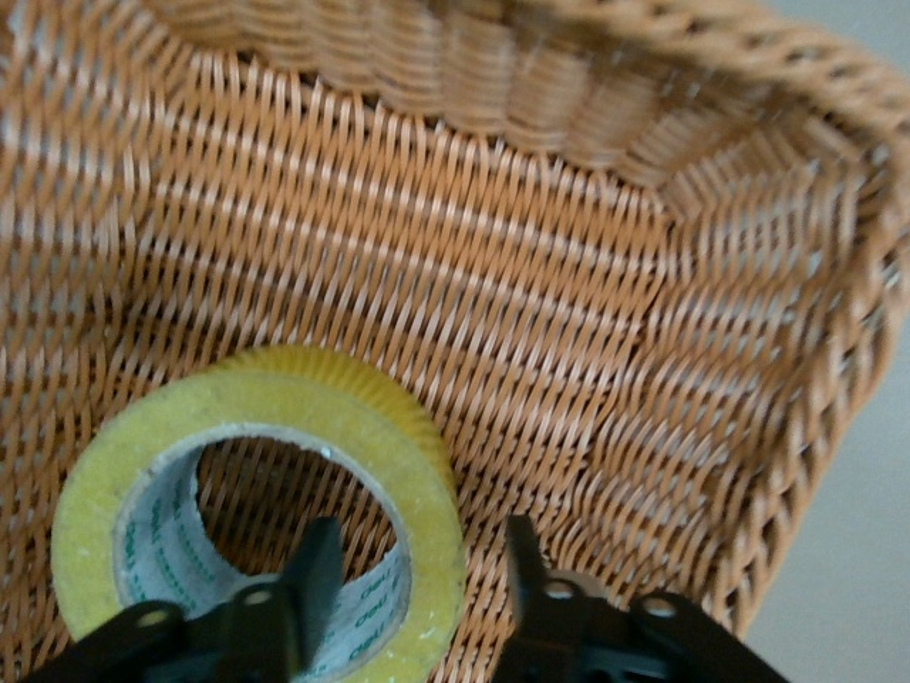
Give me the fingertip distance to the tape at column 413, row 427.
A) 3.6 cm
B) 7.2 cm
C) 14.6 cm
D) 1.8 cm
A)
